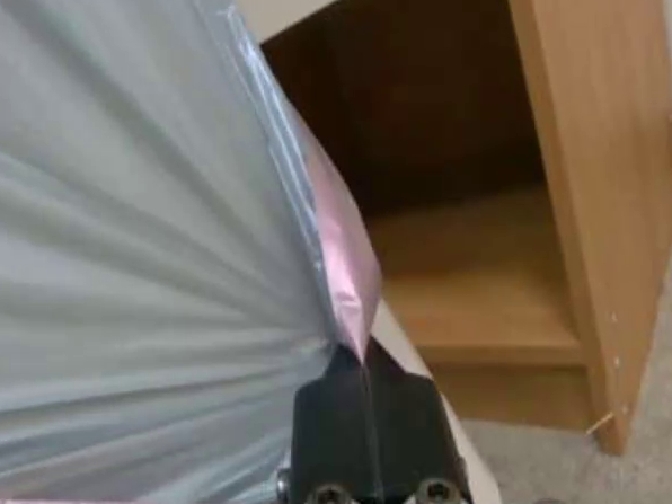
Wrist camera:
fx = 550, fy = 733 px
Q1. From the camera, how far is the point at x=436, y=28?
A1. 66.2 cm

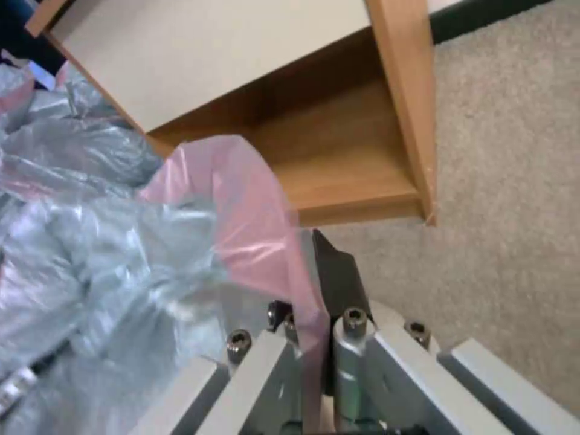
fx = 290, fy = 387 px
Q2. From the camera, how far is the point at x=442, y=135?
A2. 52.8 cm

